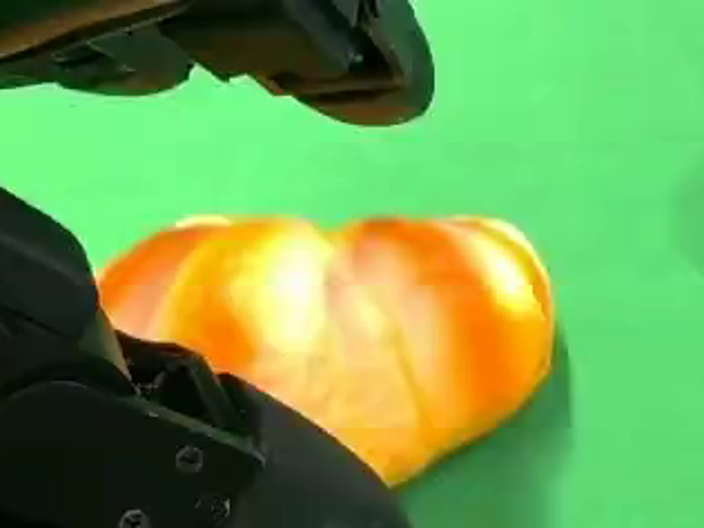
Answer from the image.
**Question:** Camera distance of pixel x=482, y=464, in inches?
**Answer:** about 7.6 inches

**Question:** Please tell me the depth of the bread at x=348, y=321 as seen from the camera. [inches]
**Answer:** about 6.6 inches

**Question:** Pick the farther one: pixel x=451, y=139 or pixel x=669, y=246.
**Answer:** pixel x=451, y=139

**Question:** closest to cam between pixel x=685, y=344 and pixel x=404, y=426?
**Answer:** pixel x=404, y=426

**Question:** Measured from the camera, is pixel x=631, y=317 farther than pixel x=466, y=402? Yes or no?
**Answer:** yes

**Question:** how far away is pixel x=669, y=246 from the bread at x=348, y=321
[inches]
**Answer:** about 4.8 inches

**Question:** How far is pixel x=631, y=317 away from pixel x=466, y=402, in inches?
**Answer:** about 2.8 inches

**Question:** dist pixel x=685, y=344 to pixel x=404, y=426, in inches?
**Answer:** about 3.3 inches

